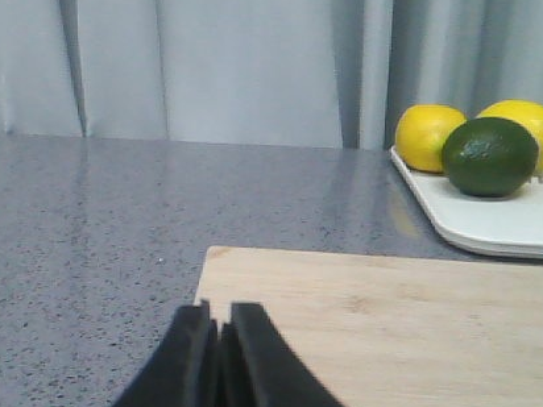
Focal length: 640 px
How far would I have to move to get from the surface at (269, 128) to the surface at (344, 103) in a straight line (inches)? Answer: 3.3 in
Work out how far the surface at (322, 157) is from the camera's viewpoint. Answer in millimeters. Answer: 654 mm
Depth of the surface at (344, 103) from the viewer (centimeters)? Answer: 69.7 cm
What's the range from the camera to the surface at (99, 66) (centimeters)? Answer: 65.2 cm
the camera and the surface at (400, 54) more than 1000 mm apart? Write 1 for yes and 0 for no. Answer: 0
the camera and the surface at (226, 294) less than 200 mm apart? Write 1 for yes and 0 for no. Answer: 0
